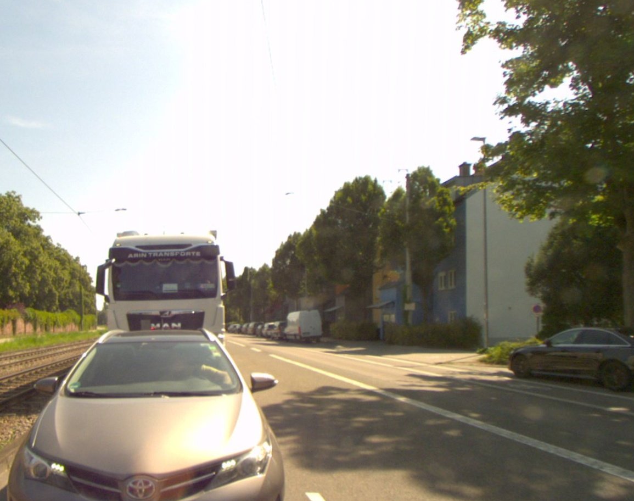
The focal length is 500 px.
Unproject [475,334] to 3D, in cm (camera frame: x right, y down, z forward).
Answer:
(908, 532, 3375)

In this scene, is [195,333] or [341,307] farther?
[341,307]

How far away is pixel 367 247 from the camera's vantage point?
137 feet

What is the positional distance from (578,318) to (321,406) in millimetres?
17289

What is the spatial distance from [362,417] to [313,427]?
1.24 metres

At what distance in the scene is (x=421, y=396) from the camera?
1122cm

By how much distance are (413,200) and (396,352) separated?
34.6 feet

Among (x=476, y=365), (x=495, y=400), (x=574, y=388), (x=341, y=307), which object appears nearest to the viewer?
(x=495, y=400)

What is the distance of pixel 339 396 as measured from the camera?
35.5 feet

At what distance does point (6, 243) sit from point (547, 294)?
43.4 meters

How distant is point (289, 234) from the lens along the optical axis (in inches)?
2586

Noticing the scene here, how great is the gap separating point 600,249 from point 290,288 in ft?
141

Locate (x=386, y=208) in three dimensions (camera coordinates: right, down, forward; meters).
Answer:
(3.98, -2.55, 35.89)

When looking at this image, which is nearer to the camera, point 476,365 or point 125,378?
point 125,378

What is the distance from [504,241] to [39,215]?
166 feet

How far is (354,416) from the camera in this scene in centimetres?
855

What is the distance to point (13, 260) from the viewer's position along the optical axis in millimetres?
42902

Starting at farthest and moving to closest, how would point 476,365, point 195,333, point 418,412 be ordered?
1. point 476,365
2. point 195,333
3. point 418,412

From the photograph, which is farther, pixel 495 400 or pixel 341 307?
pixel 341 307

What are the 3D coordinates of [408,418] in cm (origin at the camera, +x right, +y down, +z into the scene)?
(141, 275, 855)

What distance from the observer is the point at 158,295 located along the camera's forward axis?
31.9ft

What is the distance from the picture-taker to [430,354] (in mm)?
26855

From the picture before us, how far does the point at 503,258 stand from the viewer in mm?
35521
